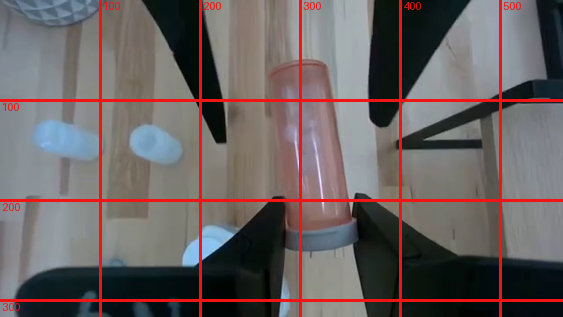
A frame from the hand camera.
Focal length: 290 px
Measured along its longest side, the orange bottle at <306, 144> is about 7 cm.
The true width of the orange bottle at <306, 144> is 2 cm.
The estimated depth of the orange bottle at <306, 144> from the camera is 10 cm.
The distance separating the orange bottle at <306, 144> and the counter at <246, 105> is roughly 26 cm.
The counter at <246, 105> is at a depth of 34 cm.
